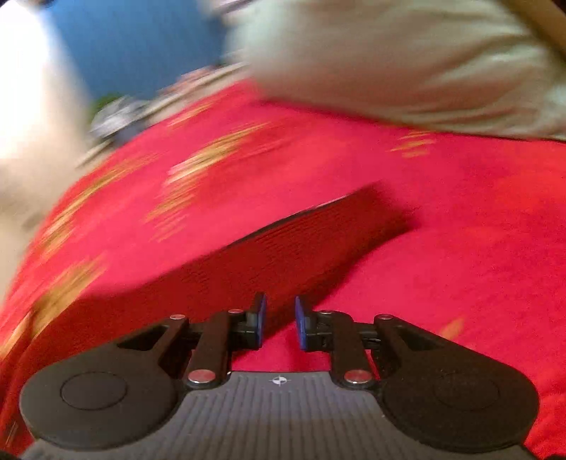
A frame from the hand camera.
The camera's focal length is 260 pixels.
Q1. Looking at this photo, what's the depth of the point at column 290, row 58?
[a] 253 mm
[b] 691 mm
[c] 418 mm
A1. c

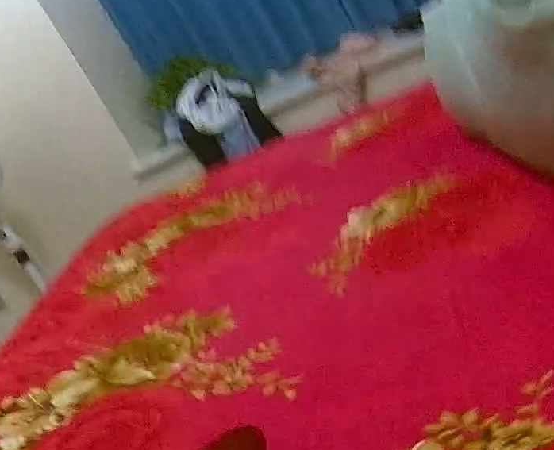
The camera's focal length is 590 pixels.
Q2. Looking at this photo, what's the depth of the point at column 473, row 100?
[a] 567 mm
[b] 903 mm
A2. b

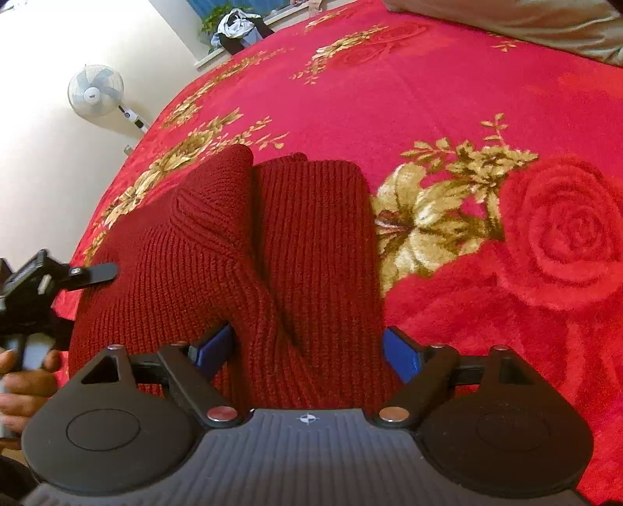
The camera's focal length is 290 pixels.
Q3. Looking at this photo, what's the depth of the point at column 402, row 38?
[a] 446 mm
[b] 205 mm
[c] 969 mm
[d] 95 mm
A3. a

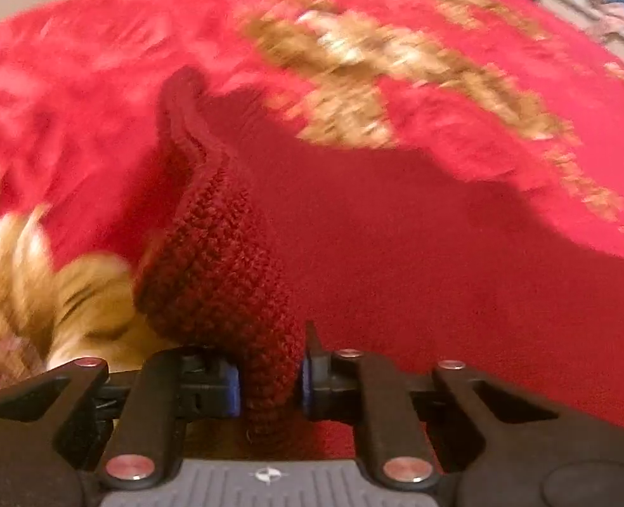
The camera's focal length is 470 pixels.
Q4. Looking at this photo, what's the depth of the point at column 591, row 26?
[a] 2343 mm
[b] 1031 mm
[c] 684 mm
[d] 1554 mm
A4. d

